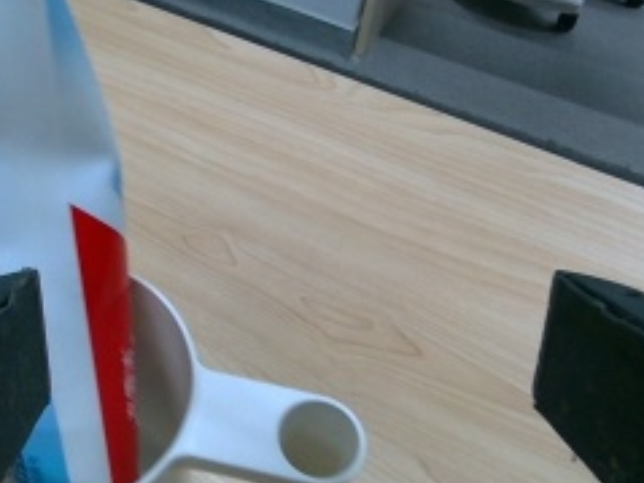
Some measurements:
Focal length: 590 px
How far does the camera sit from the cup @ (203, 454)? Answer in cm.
Close to 12.9 cm.
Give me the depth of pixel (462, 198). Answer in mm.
Roughly 352 mm from the viewpoint.
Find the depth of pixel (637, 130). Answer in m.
The depth is 1.468 m.
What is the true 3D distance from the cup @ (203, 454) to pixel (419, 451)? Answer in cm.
Roughly 13.8 cm.
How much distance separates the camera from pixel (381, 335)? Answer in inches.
11.0 in.
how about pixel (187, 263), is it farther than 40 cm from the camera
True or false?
false
